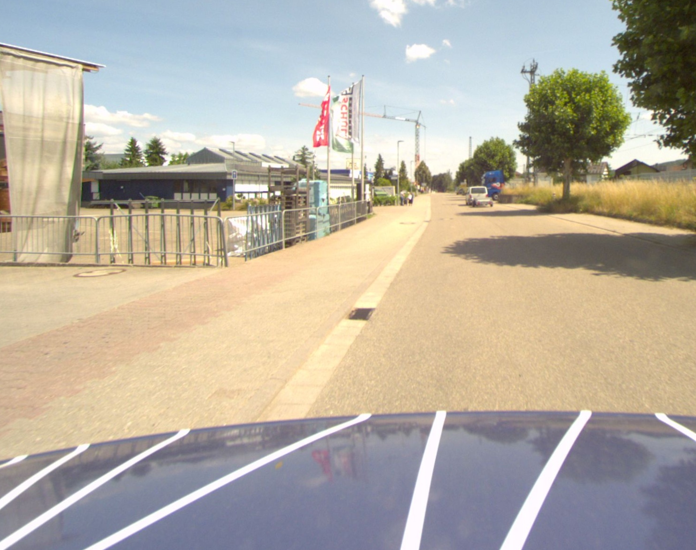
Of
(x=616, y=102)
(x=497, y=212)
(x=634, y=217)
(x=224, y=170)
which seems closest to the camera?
(x=634, y=217)

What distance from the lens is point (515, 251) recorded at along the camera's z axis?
36.4ft

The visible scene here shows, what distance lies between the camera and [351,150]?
25.9 metres

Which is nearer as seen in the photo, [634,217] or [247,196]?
[634,217]

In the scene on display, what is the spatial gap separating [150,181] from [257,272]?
47.1 m

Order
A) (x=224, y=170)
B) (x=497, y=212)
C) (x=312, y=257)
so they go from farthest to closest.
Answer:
(x=224, y=170)
(x=497, y=212)
(x=312, y=257)

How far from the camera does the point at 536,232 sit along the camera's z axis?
15.2 meters

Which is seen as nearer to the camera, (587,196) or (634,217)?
(634,217)

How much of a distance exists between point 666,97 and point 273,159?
207ft

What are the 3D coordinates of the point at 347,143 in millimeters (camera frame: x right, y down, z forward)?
(133, -7999, 25888)

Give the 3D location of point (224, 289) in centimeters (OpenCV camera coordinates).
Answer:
(-196, 18, 808)

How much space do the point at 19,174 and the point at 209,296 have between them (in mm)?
7079

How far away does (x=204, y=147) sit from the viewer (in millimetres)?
58405

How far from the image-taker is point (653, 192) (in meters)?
16.4

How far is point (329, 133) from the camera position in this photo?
79.7ft

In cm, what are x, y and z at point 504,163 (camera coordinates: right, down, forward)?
(2183, -1519, 5499)

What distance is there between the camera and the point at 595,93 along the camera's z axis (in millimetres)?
20311

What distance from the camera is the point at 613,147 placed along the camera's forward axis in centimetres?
2180

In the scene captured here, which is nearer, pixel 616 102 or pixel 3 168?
pixel 3 168

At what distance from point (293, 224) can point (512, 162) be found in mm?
49395

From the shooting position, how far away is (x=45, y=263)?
457 inches

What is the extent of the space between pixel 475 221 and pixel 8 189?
17443mm

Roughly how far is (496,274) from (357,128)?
18167 millimetres
